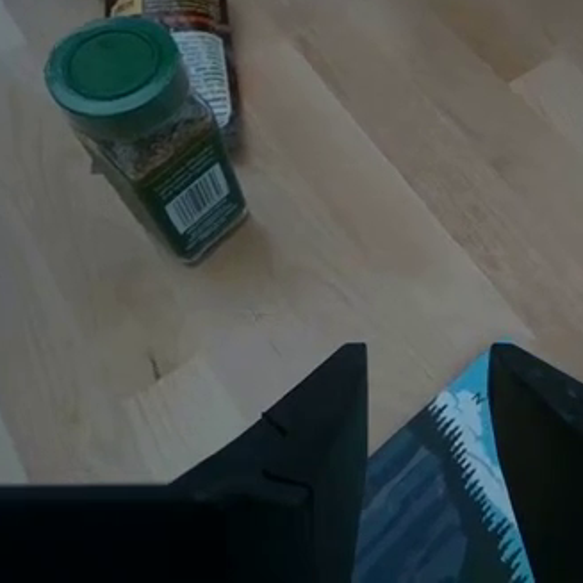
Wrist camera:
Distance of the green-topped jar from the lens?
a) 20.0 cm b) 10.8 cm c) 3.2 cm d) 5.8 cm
a
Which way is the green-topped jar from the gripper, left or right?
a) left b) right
a
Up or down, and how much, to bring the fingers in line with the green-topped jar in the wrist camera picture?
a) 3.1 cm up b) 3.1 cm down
a
